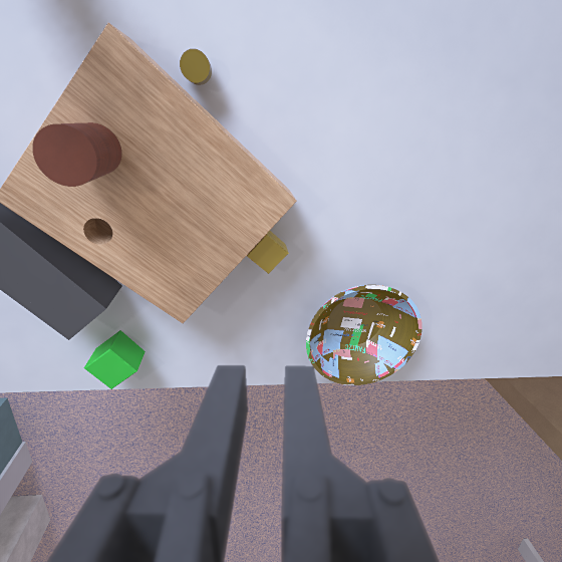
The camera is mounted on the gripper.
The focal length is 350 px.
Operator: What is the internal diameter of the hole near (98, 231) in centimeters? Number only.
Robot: 2.5
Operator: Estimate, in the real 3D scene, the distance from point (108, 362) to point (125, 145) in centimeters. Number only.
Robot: 24.0
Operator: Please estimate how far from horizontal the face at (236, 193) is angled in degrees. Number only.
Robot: 0
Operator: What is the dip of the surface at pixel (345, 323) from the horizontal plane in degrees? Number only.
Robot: 0
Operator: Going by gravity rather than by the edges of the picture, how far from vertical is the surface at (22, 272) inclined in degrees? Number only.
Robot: 90
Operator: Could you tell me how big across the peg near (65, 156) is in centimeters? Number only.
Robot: 4.0
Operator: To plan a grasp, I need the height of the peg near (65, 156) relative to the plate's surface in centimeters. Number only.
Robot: 5.7
